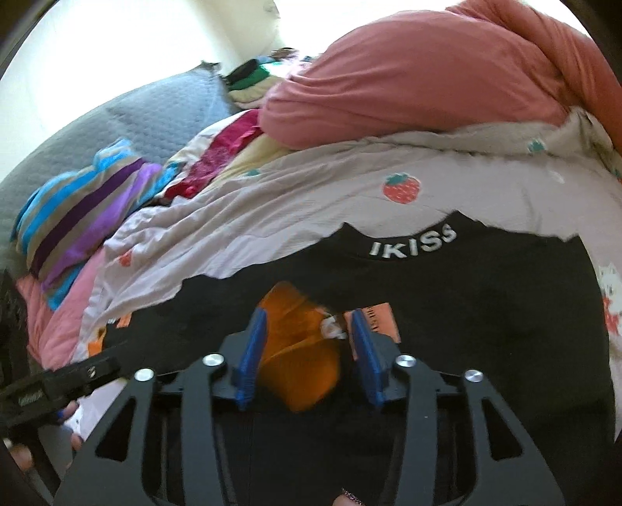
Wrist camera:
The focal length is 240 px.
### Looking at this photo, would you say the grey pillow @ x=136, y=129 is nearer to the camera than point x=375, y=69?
No.

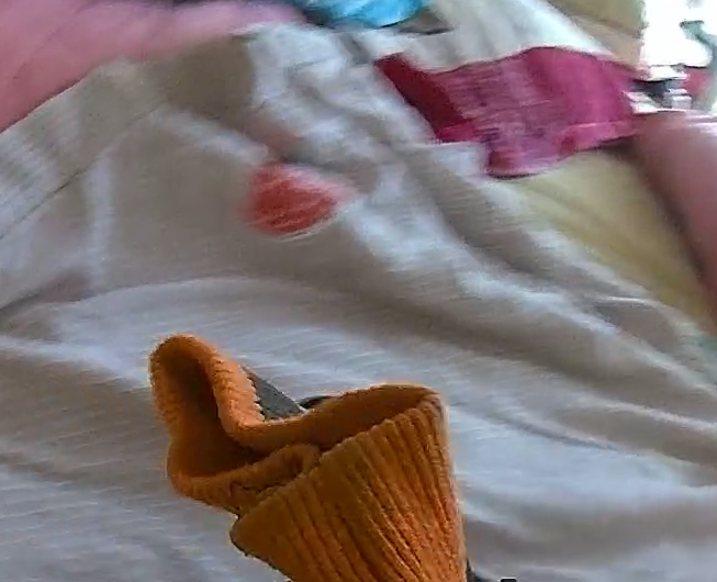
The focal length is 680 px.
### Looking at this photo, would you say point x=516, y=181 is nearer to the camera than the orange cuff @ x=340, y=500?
No.

